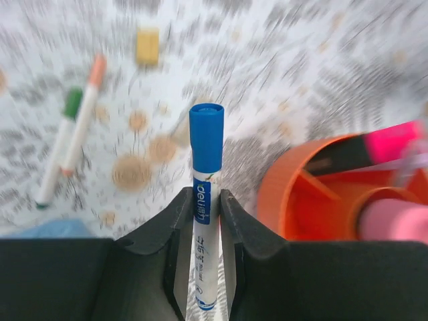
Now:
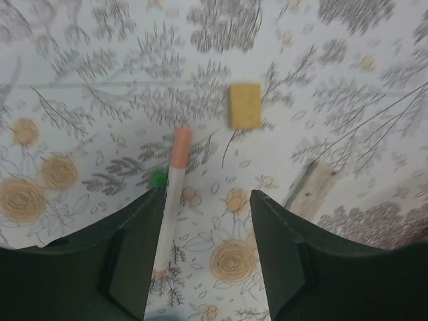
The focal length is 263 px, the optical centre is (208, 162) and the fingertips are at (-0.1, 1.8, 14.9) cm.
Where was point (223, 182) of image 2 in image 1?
[128, 105]
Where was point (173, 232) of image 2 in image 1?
[82, 140]
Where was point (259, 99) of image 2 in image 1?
[157, 42]
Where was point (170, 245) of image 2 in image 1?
[79, 151]
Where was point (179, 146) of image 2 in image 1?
[95, 70]
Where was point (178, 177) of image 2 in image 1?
[91, 96]
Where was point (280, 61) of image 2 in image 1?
[176, 20]
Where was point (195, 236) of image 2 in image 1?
[101, 148]
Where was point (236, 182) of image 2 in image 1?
[138, 107]
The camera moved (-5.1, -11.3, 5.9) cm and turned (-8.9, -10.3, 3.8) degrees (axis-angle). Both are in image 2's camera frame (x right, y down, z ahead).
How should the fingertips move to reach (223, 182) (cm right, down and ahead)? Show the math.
Match in image 1: (128, 105)
Lens distortion: small
Without the rotation = (128, 105) rotated by (8.9, 10.3, -3.8) degrees = (170, 68)
Parallax in y = 68 - 182 = -114 px
Pixels from centre = 68 - 162 = -94 px
Depth = (focal length × move down - pixels from centre × move ahead) / parallax = (263 × (-11.3) - (-94) × 5.9) / (-114) = (-2971.9 - (-554.6)) / (-114) = -2417.3 / (-114) = 21.2 cm
Right of the camera = (x - centre x) × depth / focal length = (223 - 208) × 21.2 / 263 = 1.2 cm
Down from the camera = (y - centre y) × depth / focal length = (182 - 162) × 21.2 / 263 = 1.6 cm
From the fingertips = (right, down, depth) - fingertips = (1.2, 1.6, 21.2) - (-0.1, 1.8, 14.9) = (1.3, -0.2, 6.3) cm
Between the fingers? no
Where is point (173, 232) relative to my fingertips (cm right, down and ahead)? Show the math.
Match in image 1: (82, 140)
Lens distortion: small
Without the rotation = (82, 140) rotated by (8.9, 10.3, -3.8) degrees = (132, 107)
Parallax in y = 107 - 232 = -125 px
Pixels from centre = 107 - 162 = -55 px
Depth = (focal length × move down - pixels from centre × move ahead) / parallax = (263 × (-11.3) - (-55) × 5.9) / (-125) = (-2971.9 - (-324.5)) / (-125) = -2647.4 / (-125) = 21.2 cm
Right of the camera = (x - centre x) × depth / focal length = (173 - 208) × 21.2 / 263 = -2.8 cm
Down from the camera = (y - centre y) × depth / focal length = (232 - 162) × 21.2 / 263 = 5.6 cm
From the fingertips = (right, down, depth) - fingertips = (-2.8, 5.6, 21.2) - (-0.1, 1.8, 14.9) = (-2.7, 3.8, 6.3) cm
Between the fingers? no
